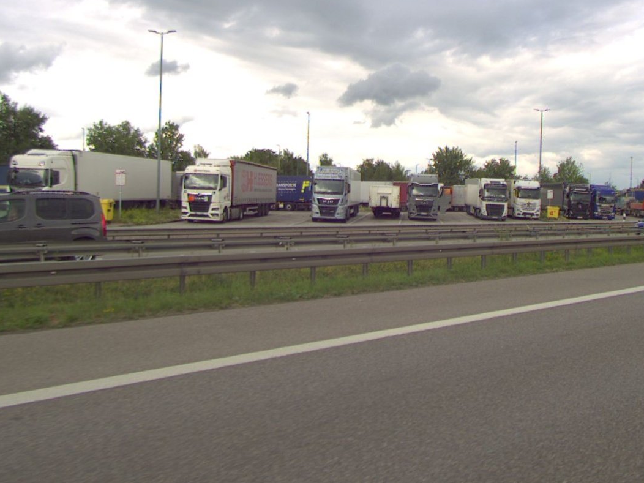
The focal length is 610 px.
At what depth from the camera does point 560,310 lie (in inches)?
352

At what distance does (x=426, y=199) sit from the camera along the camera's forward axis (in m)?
51.4

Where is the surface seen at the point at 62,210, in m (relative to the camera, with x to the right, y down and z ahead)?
(-6.45, -0.75, 15.16)

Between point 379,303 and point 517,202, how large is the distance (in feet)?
180

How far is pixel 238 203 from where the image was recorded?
43.4 metres

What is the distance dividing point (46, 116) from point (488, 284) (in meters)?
75.1

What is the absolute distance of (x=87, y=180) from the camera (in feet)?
117

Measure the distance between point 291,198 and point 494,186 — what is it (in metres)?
23.4

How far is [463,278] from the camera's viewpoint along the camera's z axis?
12.9 m

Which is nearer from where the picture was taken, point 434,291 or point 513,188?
point 434,291

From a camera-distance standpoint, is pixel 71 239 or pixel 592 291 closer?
pixel 592 291

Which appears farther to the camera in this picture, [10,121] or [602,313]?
[10,121]

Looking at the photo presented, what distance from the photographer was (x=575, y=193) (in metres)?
67.2

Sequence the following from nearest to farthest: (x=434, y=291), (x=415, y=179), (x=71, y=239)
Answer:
(x=434, y=291)
(x=71, y=239)
(x=415, y=179)

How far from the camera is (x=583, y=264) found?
52.8 feet

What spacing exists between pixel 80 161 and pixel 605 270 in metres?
29.4

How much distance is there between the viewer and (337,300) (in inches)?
390

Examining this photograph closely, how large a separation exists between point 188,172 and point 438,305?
3020cm

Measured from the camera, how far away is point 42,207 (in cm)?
1454

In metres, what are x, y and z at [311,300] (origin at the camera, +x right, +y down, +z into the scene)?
(-0.16, 0.90, 9.77)

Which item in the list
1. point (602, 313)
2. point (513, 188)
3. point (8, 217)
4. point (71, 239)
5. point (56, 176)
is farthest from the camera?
point (513, 188)

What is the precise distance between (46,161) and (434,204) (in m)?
30.9

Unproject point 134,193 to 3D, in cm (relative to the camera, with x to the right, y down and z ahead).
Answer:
(-1287, -316, 4180)
